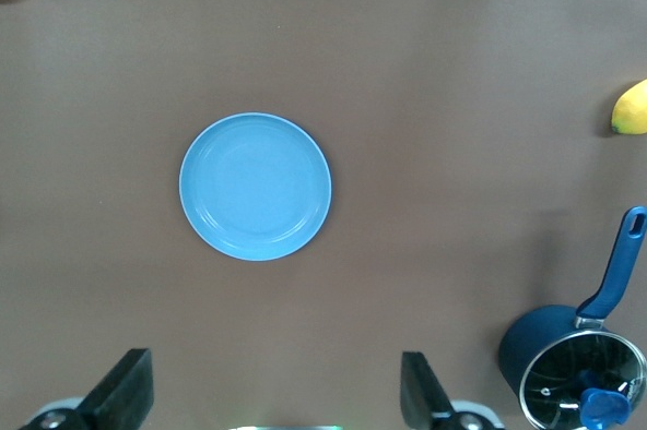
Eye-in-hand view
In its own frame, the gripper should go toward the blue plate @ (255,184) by 57 mm left and 43 mm up.
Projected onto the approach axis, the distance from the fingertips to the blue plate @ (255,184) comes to 412 mm.
